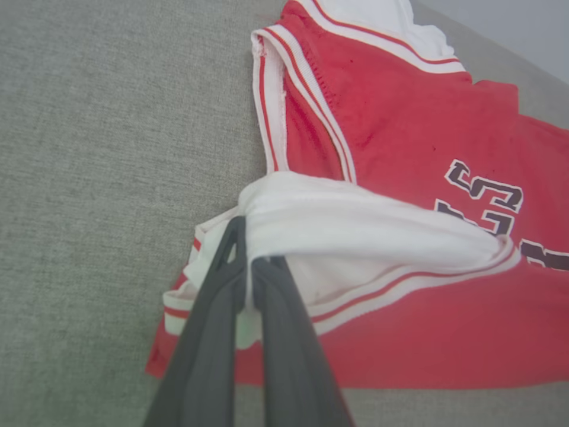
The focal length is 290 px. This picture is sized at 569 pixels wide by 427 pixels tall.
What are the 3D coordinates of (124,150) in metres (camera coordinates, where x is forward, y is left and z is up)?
(0.141, 0.081, 0.032)

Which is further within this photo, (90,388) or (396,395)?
(396,395)

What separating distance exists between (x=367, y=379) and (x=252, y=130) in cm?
15.4

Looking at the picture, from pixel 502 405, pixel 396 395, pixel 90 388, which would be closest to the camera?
pixel 90 388

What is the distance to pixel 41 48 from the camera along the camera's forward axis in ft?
0.46

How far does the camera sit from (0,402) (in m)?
0.10

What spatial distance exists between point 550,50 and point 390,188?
0.69 meters

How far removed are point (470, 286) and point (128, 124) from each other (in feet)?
0.77

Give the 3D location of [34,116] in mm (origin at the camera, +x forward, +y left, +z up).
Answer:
(129, 123, 48)

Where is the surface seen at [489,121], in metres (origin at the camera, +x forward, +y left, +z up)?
(0.265, -0.181, 0.082)

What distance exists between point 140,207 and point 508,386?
25.3cm

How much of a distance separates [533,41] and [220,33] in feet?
2.29

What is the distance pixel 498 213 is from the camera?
0.24m

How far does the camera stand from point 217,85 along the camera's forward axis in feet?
0.58

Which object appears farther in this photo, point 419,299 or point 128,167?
point 419,299

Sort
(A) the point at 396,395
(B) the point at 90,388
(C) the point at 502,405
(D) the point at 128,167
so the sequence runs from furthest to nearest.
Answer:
(C) the point at 502,405 > (A) the point at 396,395 > (D) the point at 128,167 > (B) the point at 90,388

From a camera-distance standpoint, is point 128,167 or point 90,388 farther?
point 128,167

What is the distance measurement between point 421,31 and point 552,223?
0.21 m

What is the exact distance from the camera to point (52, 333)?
110mm

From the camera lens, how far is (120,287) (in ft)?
0.41

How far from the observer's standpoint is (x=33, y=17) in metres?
0.14

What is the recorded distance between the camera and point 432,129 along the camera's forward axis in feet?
0.77

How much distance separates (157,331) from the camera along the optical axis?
123 mm
